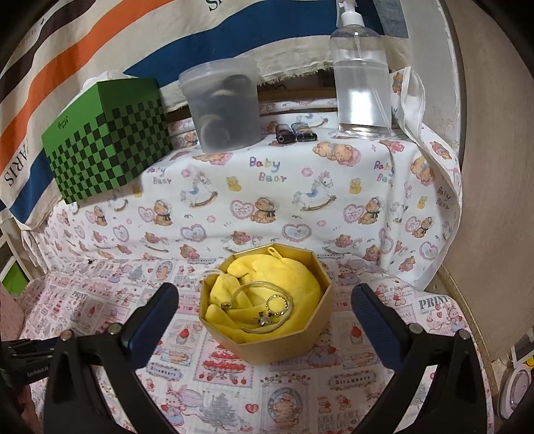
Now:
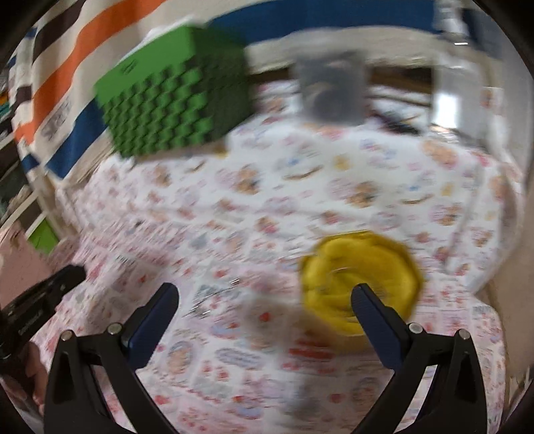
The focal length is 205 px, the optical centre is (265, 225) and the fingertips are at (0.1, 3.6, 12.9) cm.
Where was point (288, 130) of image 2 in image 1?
[185, 163]
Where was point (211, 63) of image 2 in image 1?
[118, 115]
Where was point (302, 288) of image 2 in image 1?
[202, 306]
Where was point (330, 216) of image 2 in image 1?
[241, 235]
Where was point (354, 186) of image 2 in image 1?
[252, 204]
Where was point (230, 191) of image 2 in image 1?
[151, 225]
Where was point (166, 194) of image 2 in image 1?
[106, 233]
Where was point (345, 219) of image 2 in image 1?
[256, 237]
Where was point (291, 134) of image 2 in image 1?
[188, 166]
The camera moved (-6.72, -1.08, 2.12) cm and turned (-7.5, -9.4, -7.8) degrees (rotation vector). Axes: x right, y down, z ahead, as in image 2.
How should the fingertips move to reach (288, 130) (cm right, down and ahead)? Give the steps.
In image 1: (185, 163)
Lens distortion: too large to triangulate
Depth ≈ 18.8 cm
Right of the camera ≈ 2.3 cm
Down from the camera ≈ -9.4 cm
From the fingertips = (right, down, depth) − fingertips = (2.3, -9.4, 18.8) − (0.1, 3.6, 12.9) = (2.2, -13.0, 5.9) cm
Between the fingers? no
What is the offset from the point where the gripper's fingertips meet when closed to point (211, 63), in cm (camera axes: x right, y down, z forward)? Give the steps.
In image 1: (118, 115)
Lens distortion: too large to triangulate
Depth ≈ 15.2 cm
Right of the camera ≈ -5.4 cm
Down from the camera ≈ -16.2 cm
From the fingertips = (right, down, depth) − fingertips = (-5.4, -16.2, 15.2) − (0.1, 3.6, 12.9) = (-5.5, -19.8, 2.3) cm
Between the fingers? no
